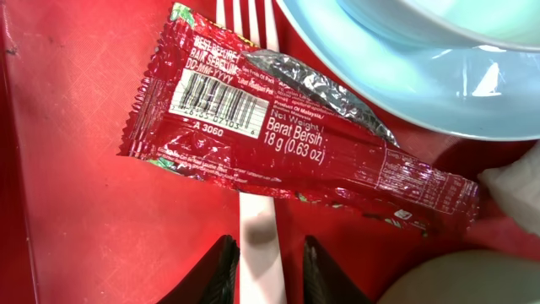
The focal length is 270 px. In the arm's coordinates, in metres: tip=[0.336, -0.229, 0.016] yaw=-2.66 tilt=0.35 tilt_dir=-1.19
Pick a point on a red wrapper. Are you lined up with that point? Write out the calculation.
Red wrapper: pixel (287, 143)
Where the gripper would land: (266, 231)
Offset right in the image ≈ 0.008 m
Offset up in the image ≈ 0.037 m
Image right, in the arm's axes = (cos(yaw), sin(yaw)) = (cos(-2.66), sin(-2.66)) = (-0.886, -0.463)
Image up, in the arm's axes = (-sin(yaw), cos(yaw)) = (0.463, -0.886)
Move = offset right × image right + offset up × image up = 0.008 × (-0.886, -0.463) + 0.037 × (0.463, -0.886) = (0.010, -0.036) m
Goal = tip + move = (0.336, -0.229) + (0.010, -0.036) = (0.346, -0.265) m
Distance to move = √(0.010² + (-0.036)²) = 0.037 m
Lined up (within 0.02 m)? 0.037 ≥ 0.02, so no
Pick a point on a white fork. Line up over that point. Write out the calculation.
White fork: pixel (253, 221)
Where the gripper would land: (266, 231)
Offset right in the image ≈ -0.005 m
Offset up in the image ≈ 0.004 m
Image right, in the arm's axes = (cos(yaw), sin(yaw)) = (cos(-2.66), sin(-2.66)) = (-0.886, -0.463)
Image up, in the arm's axes = (-sin(yaw), cos(yaw)) = (0.463, -0.886)
Move = offset right × image right + offset up × image up = -0.005 × (-0.886, -0.463) + 0.004 × (0.463, -0.886) = (0.006, -0.001) m
Goal = tip + move = (0.336, -0.229) + (0.006, -0.001) = (0.342, -0.230) m
Distance to move = √(0.006² + (-0.001)²) = 0.006 m
Lined up before moving (within 0.02 m)? 0.006 < 0.02, so yes
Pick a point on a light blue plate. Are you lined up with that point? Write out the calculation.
Light blue plate: pixel (404, 93)
Where the gripper would land: (266, 231)
Offset right in the image ≈ 0.052 m
Offset up in the image ≈ 0.055 m
Image right, in the arm's axes = (cos(yaw), sin(yaw)) = (cos(-2.66), sin(-2.66)) = (-0.886, -0.463)
Image up, in the arm's axes = (-sin(yaw), cos(yaw)) = (0.463, -0.886)
Move = offset right × image right + offset up × image up = 0.052 × (-0.886, -0.463) + 0.055 × (0.463, -0.886) = (-0.021, -0.073) m
Goal = tip + move = (0.336, -0.229) + (-0.021, -0.073) = (0.315, -0.302) m
Distance to move = √((-0.021)² + (-0.073)²) = 0.076 m
Lined up (within 0.02 m)? 0.076 ≥ 0.02, so no
